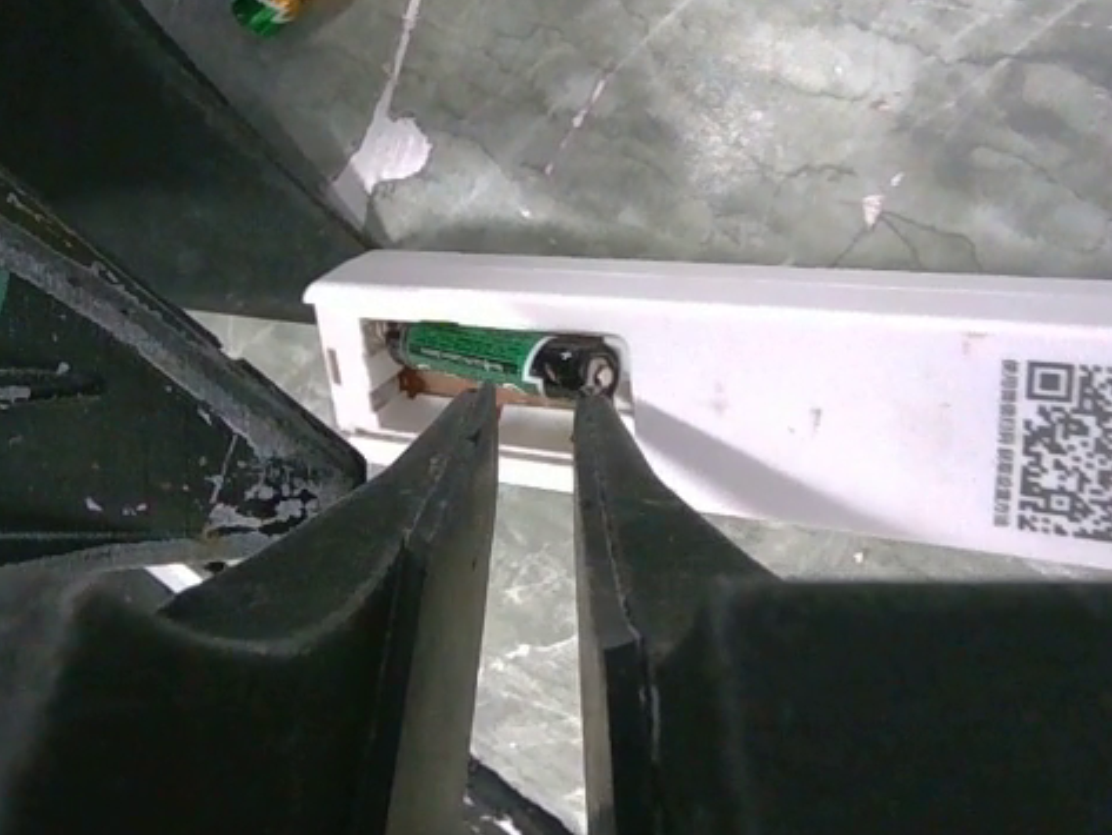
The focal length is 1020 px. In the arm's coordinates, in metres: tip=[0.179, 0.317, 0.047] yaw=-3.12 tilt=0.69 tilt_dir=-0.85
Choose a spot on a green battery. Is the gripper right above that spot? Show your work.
Green battery: at (556, 365)
Spot straight below the gripper: (572, 379)
Offset right in the picture: about -0.003 m
Offset up in the picture: about 0.001 m
Picture right, in the arm's axes = (cos(yaw), sin(yaw)) = (cos(-3.12), sin(-3.12)) = (-1.000, -0.022)
Picture up, in the arm's axes = (-sin(yaw), cos(yaw)) = (0.022, -1.000)
Move = offset right * picture right + offset up * picture up = -0.003 * (-1.000, -0.022) + 0.001 * (0.022, -1.000) = (0.003, -0.001) m
New position = tip + move = (0.179, 0.317) + (0.003, -0.001) = (0.182, 0.316) m
Length of the move = sqrt(0.003^2 + (-0.001)^2) = 0.003 m
Lined up (within 0.02 m)? 0.003 < 0.02, so yes
